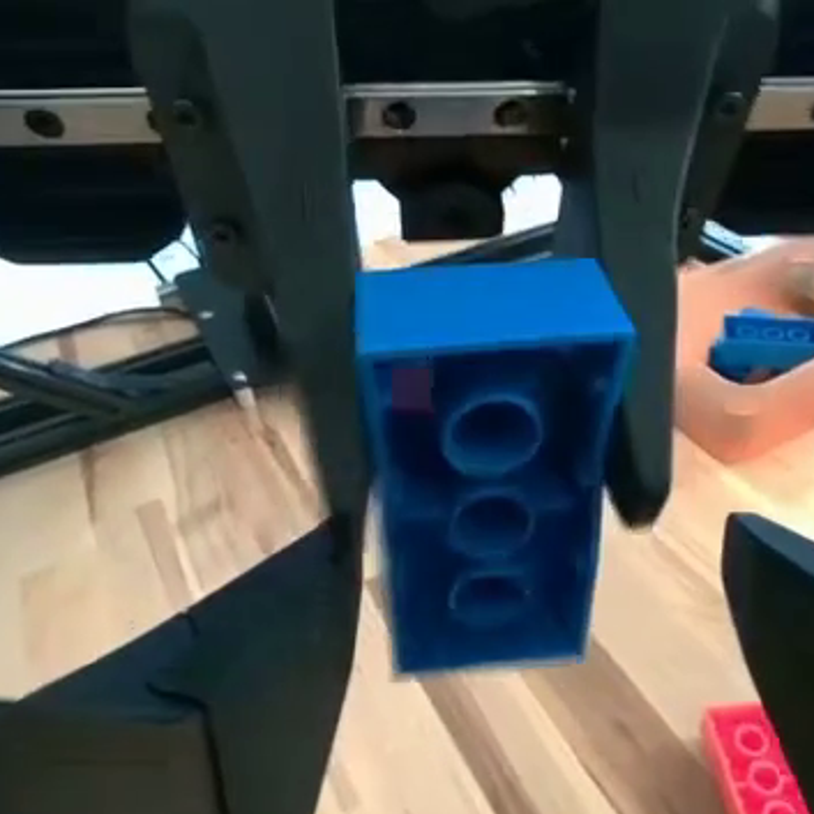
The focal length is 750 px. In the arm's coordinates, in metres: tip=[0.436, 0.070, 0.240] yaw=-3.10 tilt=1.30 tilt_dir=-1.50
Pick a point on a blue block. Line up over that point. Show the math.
Blue block: pixel (490, 462)
Going straight down, the gripper lands at: (550, 543)
Offset right in the image ≈ -0.007 m
Offset up in the image ≈ 0.002 m
Image right, in the arm's axes = (cos(yaw), sin(yaw)) = (cos(-3.10), sin(-3.10)) = (-0.999, -0.042)
Image up, in the arm's axes = (-sin(yaw), cos(yaw)) = (0.042, -0.999)
Move = offset right × image right + offset up × image up = -0.007 × (-0.999, -0.042) + 0.002 × (0.042, -0.999) = (0.007, -0.002) m
Goal = tip + move = (0.436, 0.070) + (0.007, -0.002) = (0.443, 0.068) m
Length of the move = √(0.007² + (-0.002)²) = 0.007 m
Lined up before the move (within 0.02 m)? 0.007 < 0.02, so yes
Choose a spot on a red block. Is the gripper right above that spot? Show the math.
Red block: pixel (755, 773)
Going straight down, the gripper lands at: (550, 543)
Offset right in the image ≈ 0.078 m
Offset up in the image ≈ 0.081 m (measured parallel to the ground, though from here the point appears below the landing spot)
Image right, in the arm's axes = (cos(yaw), sin(yaw)) = (cos(-3.10), sin(-3.10)) = (-0.999, -0.042)
Image up, in the arm's axes = (-sin(yaw), cos(yaw)) = (0.042, -0.999)
Move = offset right × image right + offset up × image up = 0.078 × (-0.999, -0.042) + 0.081 × (0.042, -0.999) = (-0.075, -0.084) m
Goal = tip + move = (0.436, 0.070) + (-0.075, -0.084) = (0.361, -0.014) m
Length of the move = √((-0.075)² + (-0.084)²) = 0.113 m
Lined up (within 0.02 m)? 0.113 ≥ 0.02, so no
